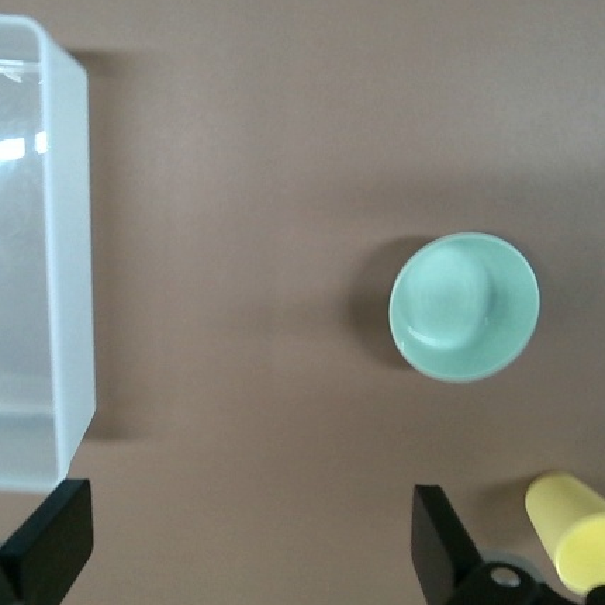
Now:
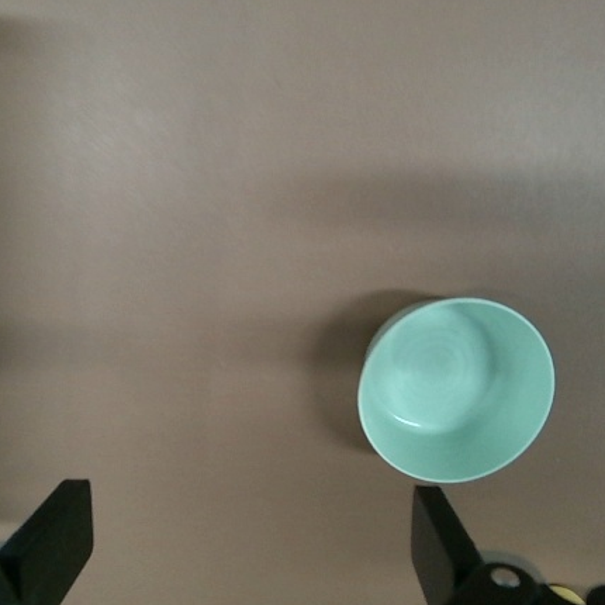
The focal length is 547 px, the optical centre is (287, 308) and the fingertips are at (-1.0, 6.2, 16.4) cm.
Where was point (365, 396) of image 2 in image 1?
[394, 319]
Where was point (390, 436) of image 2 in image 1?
[416, 348]
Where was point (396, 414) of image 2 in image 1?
[419, 333]
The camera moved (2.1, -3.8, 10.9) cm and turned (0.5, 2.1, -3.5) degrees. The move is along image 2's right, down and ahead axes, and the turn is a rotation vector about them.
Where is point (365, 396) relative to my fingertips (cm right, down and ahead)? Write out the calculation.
Match in image 1: (394, 319)
Lens distortion: small
Corrected for the turn = (394, 319) rotated by (-0.5, -2.1, 3.5) degrees = (372, 330)
Disparity in y = 330 - 396 = -66 px
Pixels from centre = 330 - 308 = 22 px
Depth = (focal length * move down - pixels from centre * move ahead) / disparity = (547 * (-3.8) - 22 * 10.9) / (-66) = (-2078.6 - 239.8) / (-66) = -2318.4 / (-66) = 35.1 cm
Right of the camera = (x - centre x) * depth / focal length = (365 - 287) * 35.1 / 547 = 5.0 cm
Down from the camera = (y - centre y) * depth / focal length = (396 - 308) * 35.1 / 547 = 5.6 cm
From the fingertips = (right, down, depth) - fingertips = (5.0, 5.6, 35.1) - (-1.0, 6.2, 16.4) = (6.0, -0.6, 18.7) cm
Would closing now pinch that exact spot? no
